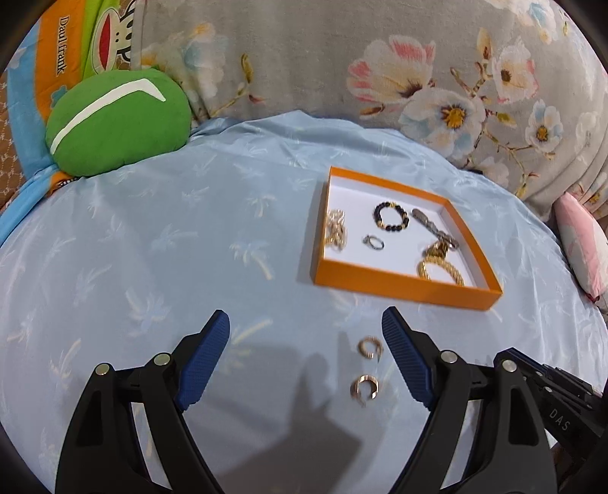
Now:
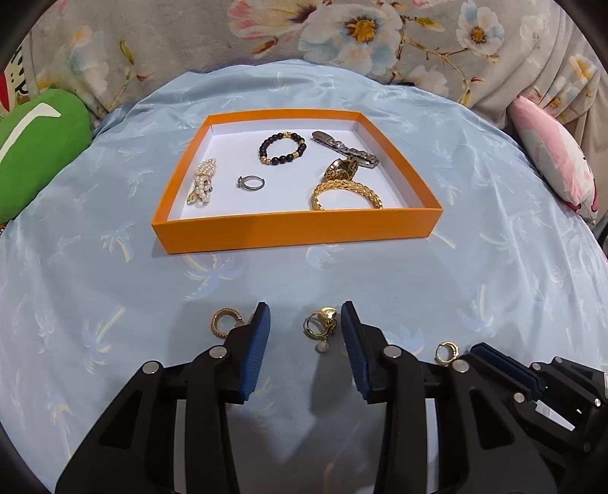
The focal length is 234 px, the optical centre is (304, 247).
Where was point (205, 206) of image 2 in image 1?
[340, 252]
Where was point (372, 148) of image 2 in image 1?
[453, 233]
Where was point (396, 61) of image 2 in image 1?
[473, 149]
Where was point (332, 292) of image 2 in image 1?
[433, 337]
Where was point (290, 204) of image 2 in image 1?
[403, 268]
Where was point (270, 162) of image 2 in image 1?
[385, 227]
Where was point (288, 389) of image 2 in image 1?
[408, 397]
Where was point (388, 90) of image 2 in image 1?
[464, 178]
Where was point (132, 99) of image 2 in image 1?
[238, 115]
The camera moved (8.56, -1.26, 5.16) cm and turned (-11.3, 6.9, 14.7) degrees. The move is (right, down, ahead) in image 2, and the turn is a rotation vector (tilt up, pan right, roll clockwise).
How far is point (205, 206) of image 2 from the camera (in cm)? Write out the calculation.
In image 1: (340, 252)
Lens distortion: too large to triangulate
Depth by eye ≈ 18.3 cm
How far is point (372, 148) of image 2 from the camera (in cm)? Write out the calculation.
In image 1: (453, 233)
Lens distortion: too large to triangulate
Depth by eye ≈ 25.7 cm
